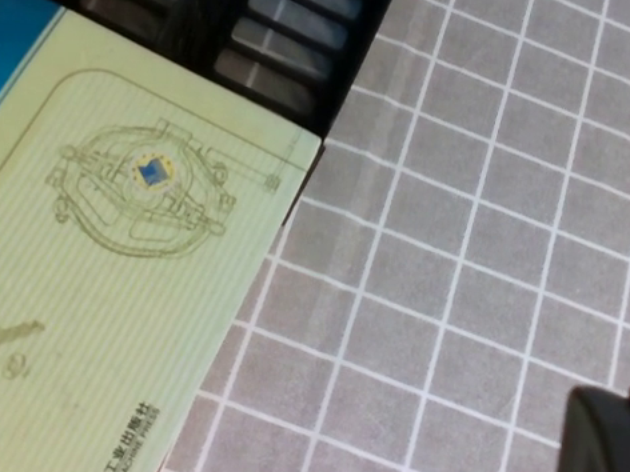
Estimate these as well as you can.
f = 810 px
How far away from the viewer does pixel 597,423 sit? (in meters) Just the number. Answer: 0.103
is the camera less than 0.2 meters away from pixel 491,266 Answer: No.
